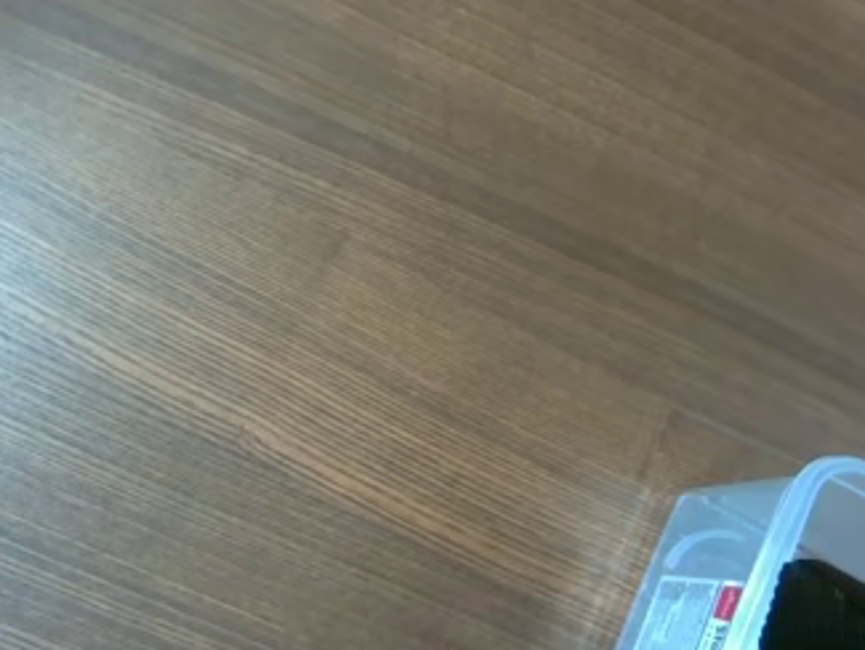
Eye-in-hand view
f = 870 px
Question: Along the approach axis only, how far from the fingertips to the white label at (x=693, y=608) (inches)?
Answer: 6.2 inches

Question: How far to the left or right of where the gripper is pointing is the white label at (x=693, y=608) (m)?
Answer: right: 0.118 meters

